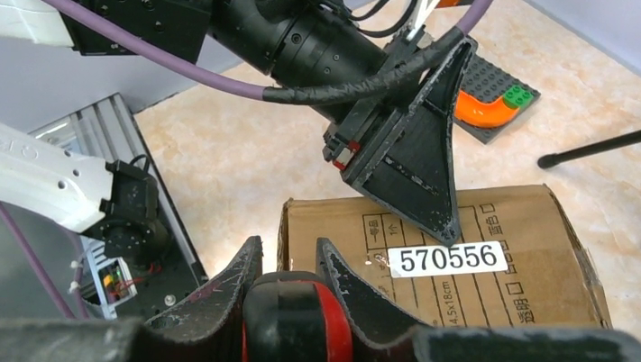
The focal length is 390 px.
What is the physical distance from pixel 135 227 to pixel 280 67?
26.2 cm

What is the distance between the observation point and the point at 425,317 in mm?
221

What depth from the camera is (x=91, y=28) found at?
7.36 inches

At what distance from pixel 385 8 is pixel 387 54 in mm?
562

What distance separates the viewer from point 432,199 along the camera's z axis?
0.778 feet

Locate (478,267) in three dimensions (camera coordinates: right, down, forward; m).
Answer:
(0.095, 0.053, 0.238)

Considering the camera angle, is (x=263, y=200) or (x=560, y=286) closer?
(x=560, y=286)

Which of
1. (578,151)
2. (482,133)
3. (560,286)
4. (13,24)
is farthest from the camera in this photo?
(482,133)

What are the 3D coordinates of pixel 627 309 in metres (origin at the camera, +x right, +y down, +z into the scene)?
(0.345, 0.145, 0.446)

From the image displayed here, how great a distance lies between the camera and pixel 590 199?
51.8cm

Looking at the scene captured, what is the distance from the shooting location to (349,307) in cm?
8.3

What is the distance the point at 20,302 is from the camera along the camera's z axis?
1.588 ft

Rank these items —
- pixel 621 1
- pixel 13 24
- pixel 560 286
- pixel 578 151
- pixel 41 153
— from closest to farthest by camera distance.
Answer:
pixel 13 24 < pixel 560 286 < pixel 41 153 < pixel 578 151 < pixel 621 1

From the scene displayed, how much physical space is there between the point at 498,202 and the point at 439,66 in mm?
106

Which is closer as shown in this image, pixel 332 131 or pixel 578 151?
pixel 332 131

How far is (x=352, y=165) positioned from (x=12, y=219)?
57.3cm

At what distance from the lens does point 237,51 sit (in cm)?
24.7

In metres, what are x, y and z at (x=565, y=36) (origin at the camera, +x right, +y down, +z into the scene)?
(0.409, -0.242, 0.671)

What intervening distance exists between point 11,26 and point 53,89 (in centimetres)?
48.2

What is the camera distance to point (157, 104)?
661 millimetres

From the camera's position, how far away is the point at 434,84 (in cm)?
21.3

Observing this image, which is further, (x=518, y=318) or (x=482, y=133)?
(x=482, y=133)

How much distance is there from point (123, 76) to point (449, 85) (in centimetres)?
61.5
